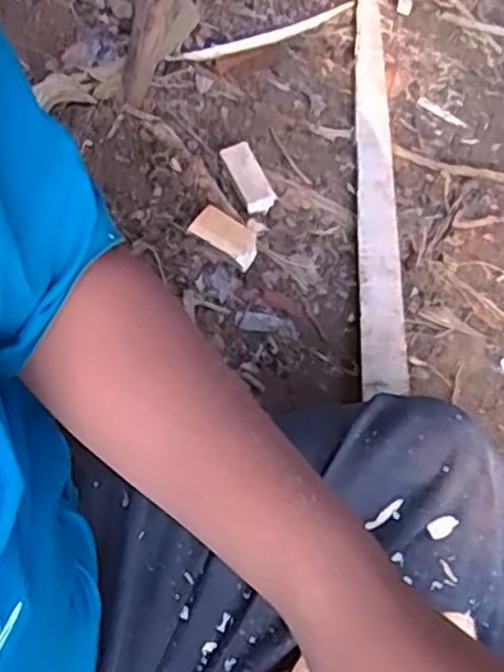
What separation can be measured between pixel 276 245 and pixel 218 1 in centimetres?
51.9

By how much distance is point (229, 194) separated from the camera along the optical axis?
0.954 m

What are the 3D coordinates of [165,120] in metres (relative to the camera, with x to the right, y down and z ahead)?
(-0.115, -0.286, 0.952)

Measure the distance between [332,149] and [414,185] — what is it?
127 millimetres

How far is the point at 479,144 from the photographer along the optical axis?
45.52 inches

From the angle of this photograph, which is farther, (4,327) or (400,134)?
(400,134)

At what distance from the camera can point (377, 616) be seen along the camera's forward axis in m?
0.270

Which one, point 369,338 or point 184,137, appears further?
point 184,137

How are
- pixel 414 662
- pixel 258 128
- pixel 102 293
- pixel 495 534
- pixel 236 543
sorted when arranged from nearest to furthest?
pixel 414 662 < pixel 236 543 < pixel 102 293 < pixel 495 534 < pixel 258 128

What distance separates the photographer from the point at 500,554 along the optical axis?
23.18 inches

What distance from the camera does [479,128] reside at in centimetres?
119.2

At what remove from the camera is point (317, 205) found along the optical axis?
0.973 metres

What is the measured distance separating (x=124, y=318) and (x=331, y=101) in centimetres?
88.6

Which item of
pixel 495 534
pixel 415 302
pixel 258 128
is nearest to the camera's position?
pixel 495 534

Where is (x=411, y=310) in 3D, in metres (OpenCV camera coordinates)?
(0.199, -0.032, 0.921)

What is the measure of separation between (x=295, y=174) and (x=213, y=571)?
63.5cm

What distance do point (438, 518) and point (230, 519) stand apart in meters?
0.286

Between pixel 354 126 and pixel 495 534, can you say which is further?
pixel 354 126

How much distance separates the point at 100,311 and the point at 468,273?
74.3cm

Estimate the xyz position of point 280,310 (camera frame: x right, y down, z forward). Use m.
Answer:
(0.033, -0.031, 0.881)

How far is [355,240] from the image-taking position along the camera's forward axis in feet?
3.144

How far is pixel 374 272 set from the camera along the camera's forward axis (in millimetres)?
900

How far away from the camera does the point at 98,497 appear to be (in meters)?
0.484
